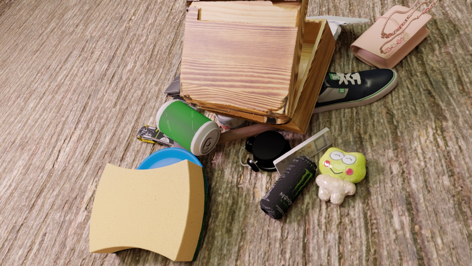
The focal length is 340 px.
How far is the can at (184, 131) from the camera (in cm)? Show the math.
Endpoints: (159, 108), (215, 146)
Actual span: about 15.7 cm
Apparent span = sqrt((215 - 159)^2 + (146 - 108)^2) = 68 px
Distance = focal length * actual span / apparent span = 340 * 15.7 / 68 = 78.5 cm
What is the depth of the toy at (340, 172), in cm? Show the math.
Endpoints: (337, 147), (337, 204)
Actual span: about 11.2 cm
Apparent span = 204 - 147 = 57 px
Distance = focal length * actual span / apparent span = 340 * 11.2 / 57 = 66.8 cm
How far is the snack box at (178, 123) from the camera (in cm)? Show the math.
Endpoints: (156, 114), (206, 146)
Actual span: about 16.4 cm
Apparent span = sqrt((206 - 156)^2 + (146 - 114)^2) = 59 px
Distance = focal length * actual span / apparent span = 340 * 16.4 / 59 = 94.5 cm
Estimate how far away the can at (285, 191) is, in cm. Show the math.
Endpoints: (311, 159), (266, 214)
Actual span: about 14.2 cm
Apparent span = sqrt((311 - 266)^2 + (214 - 159)^2) = 71 px
Distance = focal length * actual span / apparent span = 340 * 14.2 / 71 = 68.0 cm
